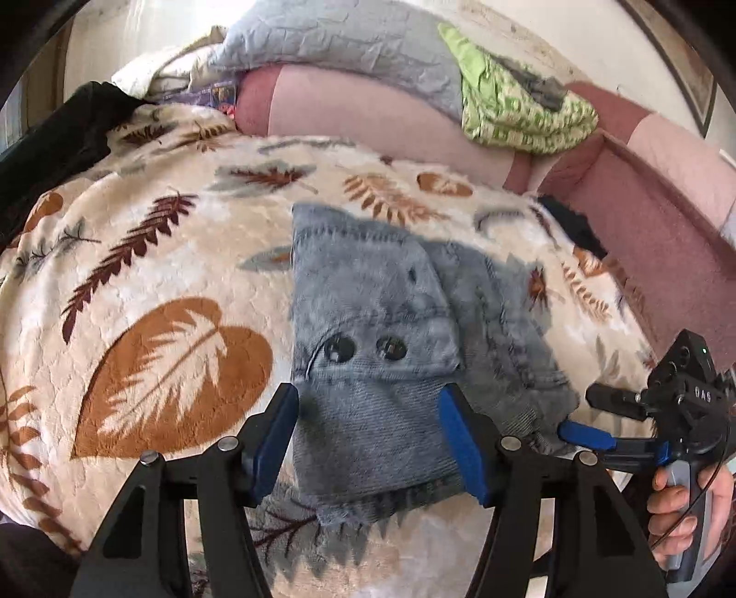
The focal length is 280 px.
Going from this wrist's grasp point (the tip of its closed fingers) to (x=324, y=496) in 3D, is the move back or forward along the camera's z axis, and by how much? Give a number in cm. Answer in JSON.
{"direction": "back", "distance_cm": 2.9}

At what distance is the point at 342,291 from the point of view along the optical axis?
156mm

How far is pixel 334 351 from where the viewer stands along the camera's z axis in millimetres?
137

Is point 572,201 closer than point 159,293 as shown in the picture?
No

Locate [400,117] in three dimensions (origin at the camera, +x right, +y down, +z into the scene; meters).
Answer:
(0.077, -0.445, 0.516)

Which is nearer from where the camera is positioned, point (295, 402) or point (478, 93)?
point (295, 402)

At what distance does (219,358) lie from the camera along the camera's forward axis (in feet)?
0.538

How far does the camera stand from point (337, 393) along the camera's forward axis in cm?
12.7

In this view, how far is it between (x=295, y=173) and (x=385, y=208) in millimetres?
144

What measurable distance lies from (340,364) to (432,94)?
2.103ft

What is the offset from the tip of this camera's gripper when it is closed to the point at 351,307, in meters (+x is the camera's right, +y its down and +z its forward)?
(-0.007, -0.039, 0.019)

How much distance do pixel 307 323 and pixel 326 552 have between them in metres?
0.128

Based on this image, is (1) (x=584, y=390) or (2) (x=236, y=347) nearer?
(2) (x=236, y=347)

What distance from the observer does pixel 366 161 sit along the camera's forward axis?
1.489ft

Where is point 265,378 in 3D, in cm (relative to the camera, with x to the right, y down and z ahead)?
(-6.3, 3.9, 16.6)

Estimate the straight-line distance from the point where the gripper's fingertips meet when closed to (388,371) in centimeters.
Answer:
1.4

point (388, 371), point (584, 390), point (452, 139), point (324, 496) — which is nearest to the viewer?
point (324, 496)

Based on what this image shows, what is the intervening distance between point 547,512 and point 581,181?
3.025ft

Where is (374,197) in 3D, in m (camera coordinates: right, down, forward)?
(0.012, -0.165, 0.368)

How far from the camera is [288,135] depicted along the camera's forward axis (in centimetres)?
50.7

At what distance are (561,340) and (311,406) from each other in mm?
303

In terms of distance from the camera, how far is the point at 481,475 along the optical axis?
64mm

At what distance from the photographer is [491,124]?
18.63 inches

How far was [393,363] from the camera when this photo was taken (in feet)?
0.450

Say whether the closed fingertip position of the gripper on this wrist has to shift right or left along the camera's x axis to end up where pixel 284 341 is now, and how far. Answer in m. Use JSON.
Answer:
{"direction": "left", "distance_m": 0.056}

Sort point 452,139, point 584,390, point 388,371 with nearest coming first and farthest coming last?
point 388,371
point 584,390
point 452,139

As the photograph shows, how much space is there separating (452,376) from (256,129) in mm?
633
